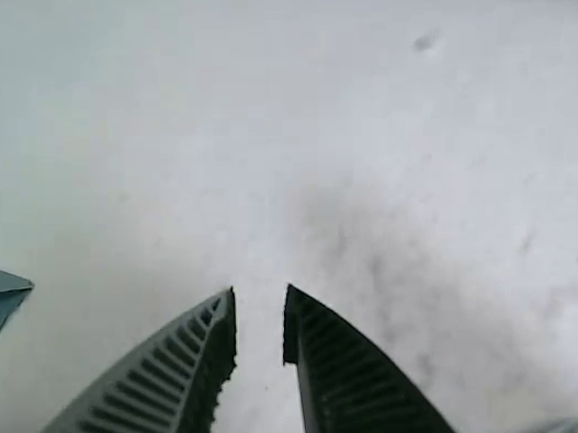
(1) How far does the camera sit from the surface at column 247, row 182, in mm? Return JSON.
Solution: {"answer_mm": 278}
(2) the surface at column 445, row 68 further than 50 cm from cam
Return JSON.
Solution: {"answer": false}
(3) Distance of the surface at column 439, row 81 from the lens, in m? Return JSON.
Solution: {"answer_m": 0.332}
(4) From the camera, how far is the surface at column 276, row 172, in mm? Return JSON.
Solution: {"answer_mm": 282}
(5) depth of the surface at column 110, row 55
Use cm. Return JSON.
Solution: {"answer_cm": 34.4}
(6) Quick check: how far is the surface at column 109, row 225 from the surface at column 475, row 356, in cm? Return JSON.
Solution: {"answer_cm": 18.9}
